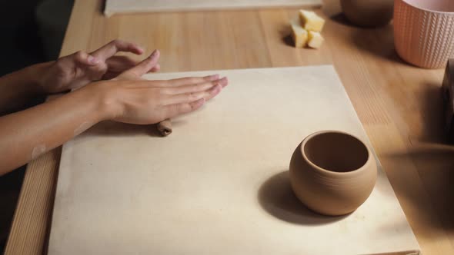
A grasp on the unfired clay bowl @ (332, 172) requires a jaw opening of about 108 millimetres.
